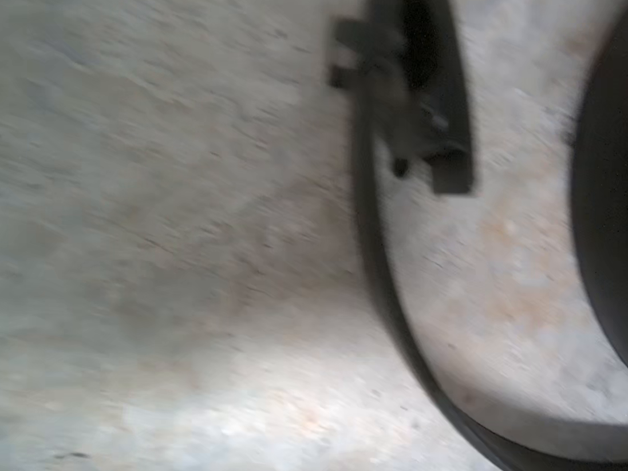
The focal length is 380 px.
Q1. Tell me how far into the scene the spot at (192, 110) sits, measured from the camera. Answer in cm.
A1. Approximately 13.0 cm.

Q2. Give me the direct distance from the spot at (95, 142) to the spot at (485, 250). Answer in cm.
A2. My estimate is 13.4 cm.

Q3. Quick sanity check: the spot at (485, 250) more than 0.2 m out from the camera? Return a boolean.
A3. false

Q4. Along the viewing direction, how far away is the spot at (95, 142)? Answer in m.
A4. Approximately 0.129 m.

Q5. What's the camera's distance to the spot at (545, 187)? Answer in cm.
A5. I'd estimate 14.1 cm.

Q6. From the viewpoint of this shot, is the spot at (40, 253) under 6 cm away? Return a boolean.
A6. false

